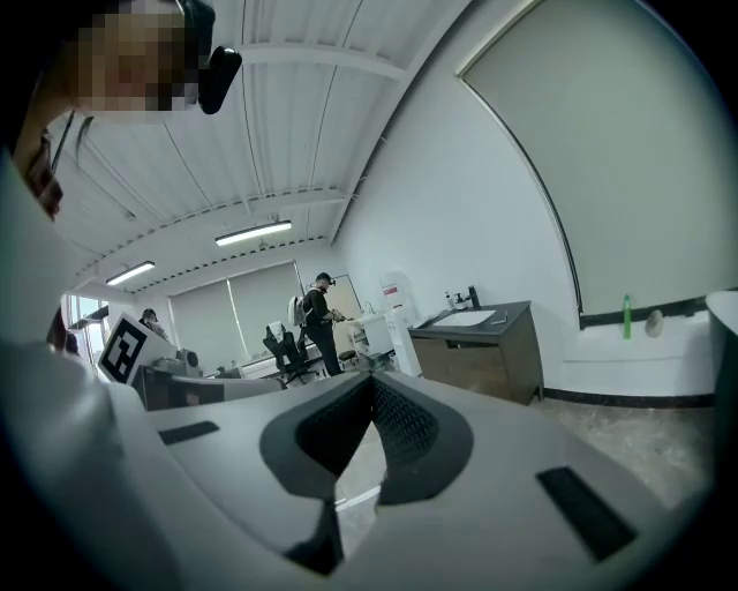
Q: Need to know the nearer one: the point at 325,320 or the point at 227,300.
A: the point at 325,320
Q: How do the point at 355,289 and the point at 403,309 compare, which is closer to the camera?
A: the point at 403,309
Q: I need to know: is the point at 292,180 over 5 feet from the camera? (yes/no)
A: yes
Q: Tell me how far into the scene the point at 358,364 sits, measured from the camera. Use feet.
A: 10 feet
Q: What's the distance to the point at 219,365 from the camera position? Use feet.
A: 10 feet
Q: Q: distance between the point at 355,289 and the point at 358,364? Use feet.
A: 5 feet
